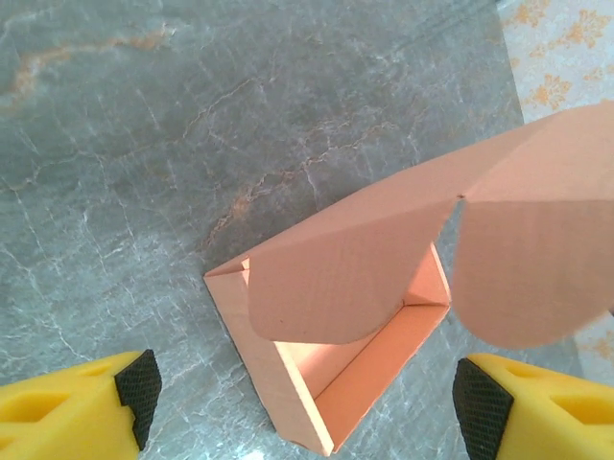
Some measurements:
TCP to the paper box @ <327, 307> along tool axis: 2.6 cm
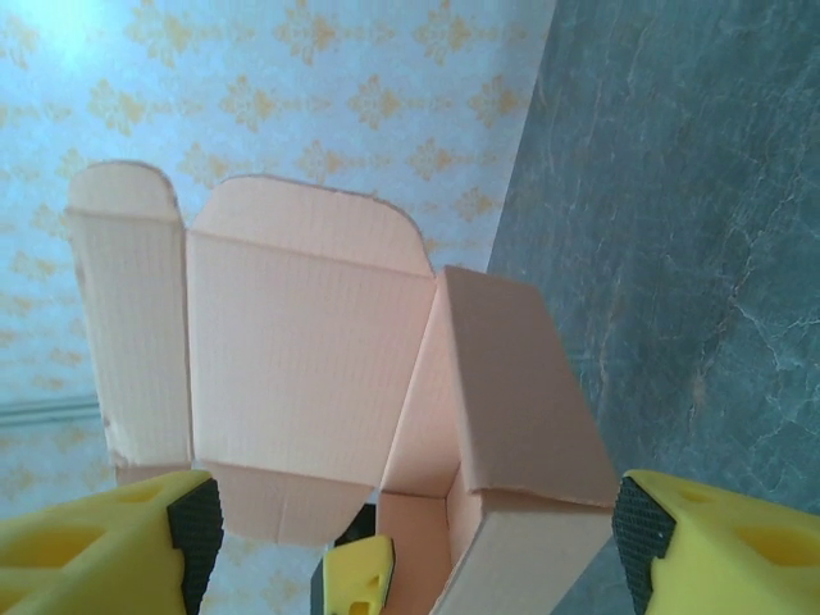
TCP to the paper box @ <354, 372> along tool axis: 12.4 cm
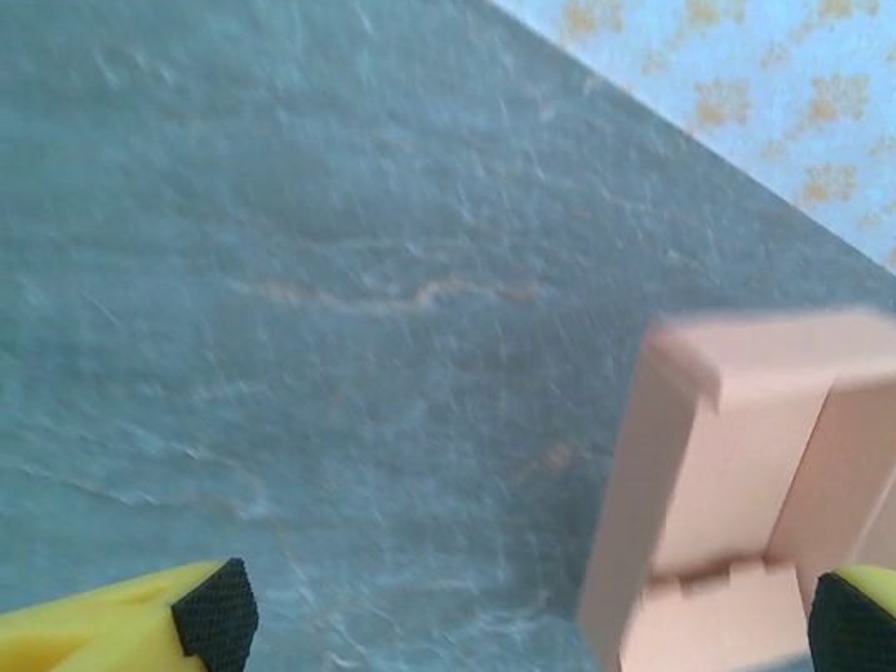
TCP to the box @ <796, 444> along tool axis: 16.9 cm
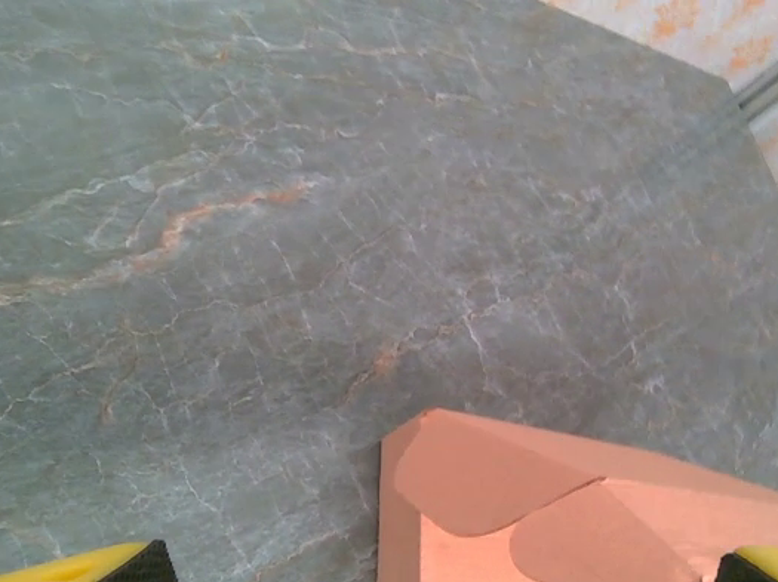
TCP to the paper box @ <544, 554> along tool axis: 5.1 cm
